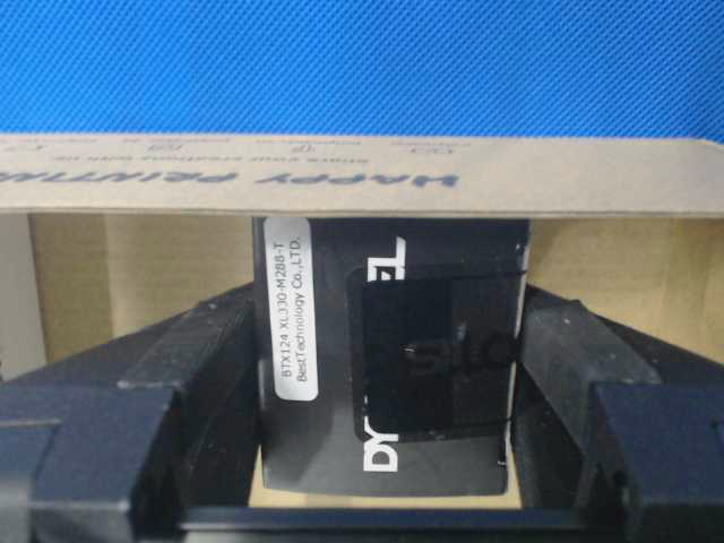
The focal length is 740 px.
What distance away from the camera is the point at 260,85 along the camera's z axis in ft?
0.56

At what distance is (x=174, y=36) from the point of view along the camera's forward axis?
0.17 metres

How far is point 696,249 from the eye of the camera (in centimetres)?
16.8

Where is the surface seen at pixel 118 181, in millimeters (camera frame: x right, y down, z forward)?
(-41, -17, 126)

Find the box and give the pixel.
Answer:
(390, 356)

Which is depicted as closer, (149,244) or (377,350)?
(377,350)

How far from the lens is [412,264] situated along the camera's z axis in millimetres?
122

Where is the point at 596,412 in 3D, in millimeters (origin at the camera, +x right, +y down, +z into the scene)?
(32, 18, 99)

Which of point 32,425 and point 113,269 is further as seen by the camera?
point 113,269

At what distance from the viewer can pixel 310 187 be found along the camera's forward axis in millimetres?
122

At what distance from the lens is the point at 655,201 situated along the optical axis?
0.372ft

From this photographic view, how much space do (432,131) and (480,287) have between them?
0.200 ft

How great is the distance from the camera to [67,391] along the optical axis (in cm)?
9.0

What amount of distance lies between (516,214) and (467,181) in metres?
0.02

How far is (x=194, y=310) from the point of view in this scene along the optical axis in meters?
0.13

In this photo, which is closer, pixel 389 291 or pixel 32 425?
pixel 32 425
